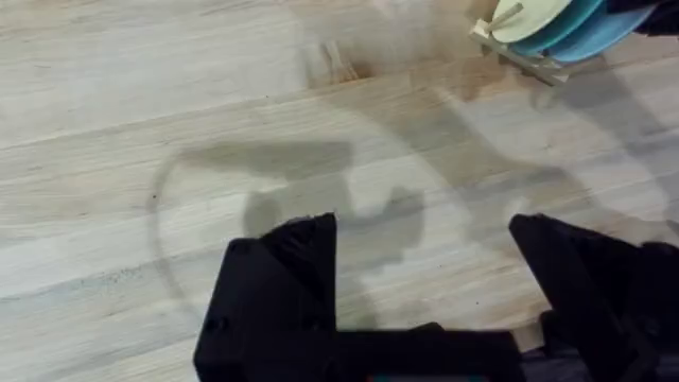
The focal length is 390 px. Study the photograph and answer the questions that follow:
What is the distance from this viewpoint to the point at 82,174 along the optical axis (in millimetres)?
378

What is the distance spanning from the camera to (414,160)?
0.437 metres

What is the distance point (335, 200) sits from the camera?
0.424 meters

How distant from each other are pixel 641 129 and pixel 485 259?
26.2cm

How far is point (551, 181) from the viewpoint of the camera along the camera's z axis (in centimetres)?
46.8

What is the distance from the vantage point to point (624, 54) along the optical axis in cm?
47.6

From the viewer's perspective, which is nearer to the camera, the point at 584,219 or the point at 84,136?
the point at 84,136

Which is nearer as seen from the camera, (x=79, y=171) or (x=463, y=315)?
(x=79, y=171)

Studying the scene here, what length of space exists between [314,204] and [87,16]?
0.287 m

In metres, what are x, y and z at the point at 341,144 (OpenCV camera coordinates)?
(0.005, -0.055, 0.421)

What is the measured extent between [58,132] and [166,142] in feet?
0.321

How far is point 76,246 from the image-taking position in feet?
1.252

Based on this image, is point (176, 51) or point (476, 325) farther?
point (476, 325)

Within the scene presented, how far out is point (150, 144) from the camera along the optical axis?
0.388m

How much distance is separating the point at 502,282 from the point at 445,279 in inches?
2.91

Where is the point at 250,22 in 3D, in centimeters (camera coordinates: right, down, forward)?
(-8.8, -17.7, 39.8)

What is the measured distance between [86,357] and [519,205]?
500mm

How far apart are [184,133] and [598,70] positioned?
490 mm

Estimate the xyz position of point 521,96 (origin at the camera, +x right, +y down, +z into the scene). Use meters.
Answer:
(0.218, -0.116, 0.455)

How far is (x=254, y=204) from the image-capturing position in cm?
40.9

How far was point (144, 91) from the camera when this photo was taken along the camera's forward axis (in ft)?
1.261
